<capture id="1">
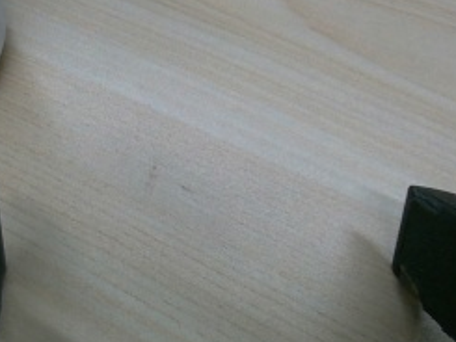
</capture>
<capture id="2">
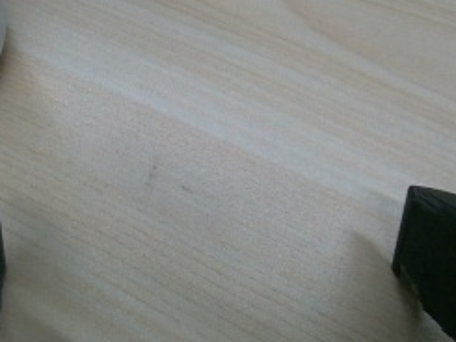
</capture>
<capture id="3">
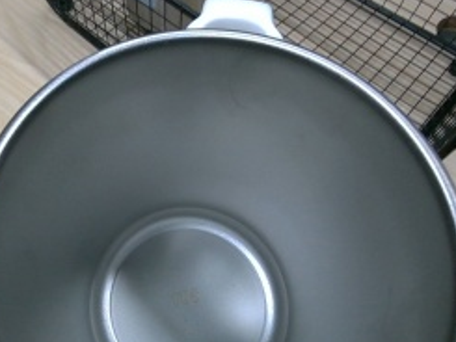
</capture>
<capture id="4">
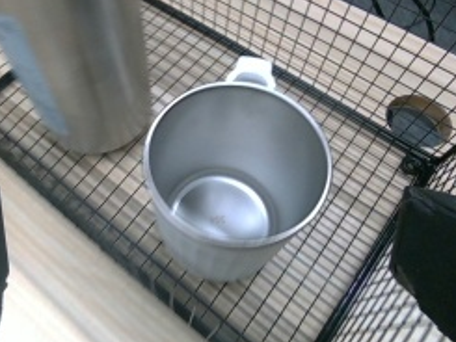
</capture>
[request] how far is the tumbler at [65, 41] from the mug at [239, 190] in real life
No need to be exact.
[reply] 155 mm
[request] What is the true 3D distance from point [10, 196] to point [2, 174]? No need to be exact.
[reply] 21 mm
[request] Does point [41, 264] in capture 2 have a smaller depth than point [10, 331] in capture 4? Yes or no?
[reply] yes
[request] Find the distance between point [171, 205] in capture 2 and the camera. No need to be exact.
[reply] 105 mm
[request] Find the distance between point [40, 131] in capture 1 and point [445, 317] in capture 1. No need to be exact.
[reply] 104 mm
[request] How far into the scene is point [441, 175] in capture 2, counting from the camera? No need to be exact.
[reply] 121 mm
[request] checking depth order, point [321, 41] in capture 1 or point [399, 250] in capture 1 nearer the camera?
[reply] point [399, 250] in capture 1
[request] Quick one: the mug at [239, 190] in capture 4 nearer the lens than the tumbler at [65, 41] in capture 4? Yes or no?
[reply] no
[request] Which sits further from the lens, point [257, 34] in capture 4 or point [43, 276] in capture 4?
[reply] point [257, 34] in capture 4
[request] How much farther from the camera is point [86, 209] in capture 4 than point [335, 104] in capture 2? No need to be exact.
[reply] 158 mm
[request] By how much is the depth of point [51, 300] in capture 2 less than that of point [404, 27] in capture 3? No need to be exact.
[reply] 288 mm
